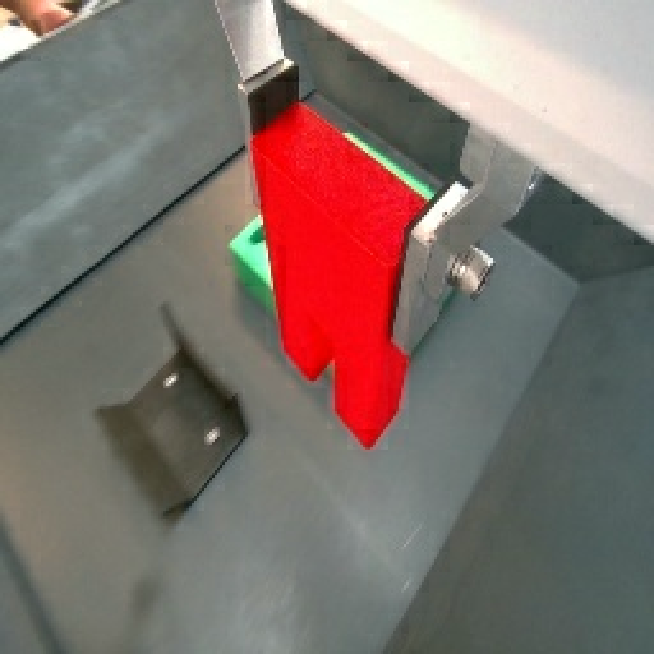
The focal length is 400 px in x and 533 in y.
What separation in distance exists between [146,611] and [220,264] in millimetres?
319

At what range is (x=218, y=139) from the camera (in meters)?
0.62

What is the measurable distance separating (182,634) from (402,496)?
23.3 centimetres

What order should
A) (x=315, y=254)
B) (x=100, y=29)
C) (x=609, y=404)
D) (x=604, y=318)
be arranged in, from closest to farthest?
(x=315, y=254) < (x=609, y=404) < (x=604, y=318) < (x=100, y=29)

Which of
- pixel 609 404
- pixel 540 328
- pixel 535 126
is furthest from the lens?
pixel 540 328

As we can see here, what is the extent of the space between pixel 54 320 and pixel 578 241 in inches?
26.82

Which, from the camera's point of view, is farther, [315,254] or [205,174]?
[205,174]

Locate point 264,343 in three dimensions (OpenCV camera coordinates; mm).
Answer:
(-68, 16, 493)

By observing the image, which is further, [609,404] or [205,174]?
[205,174]

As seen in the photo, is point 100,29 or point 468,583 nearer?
point 468,583

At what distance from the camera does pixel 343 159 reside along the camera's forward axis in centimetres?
13.0

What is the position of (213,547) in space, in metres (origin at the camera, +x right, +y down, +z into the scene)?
(-0.106, 0.165, 0.394)

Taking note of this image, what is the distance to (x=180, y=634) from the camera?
0.36 meters

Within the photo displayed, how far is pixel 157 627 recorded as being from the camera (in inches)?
14.38

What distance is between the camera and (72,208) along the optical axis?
524 millimetres

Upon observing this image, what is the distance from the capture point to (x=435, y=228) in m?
0.10

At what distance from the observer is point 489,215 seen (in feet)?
0.31

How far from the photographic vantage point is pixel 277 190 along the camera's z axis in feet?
0.45

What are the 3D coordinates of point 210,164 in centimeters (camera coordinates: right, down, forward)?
(-16.9, -18.9, 61.6)

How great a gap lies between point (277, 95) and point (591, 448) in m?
0.38

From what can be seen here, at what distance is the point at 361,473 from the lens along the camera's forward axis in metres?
0.43

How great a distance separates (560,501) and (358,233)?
1.092ft

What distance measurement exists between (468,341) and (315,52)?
0.45 meters
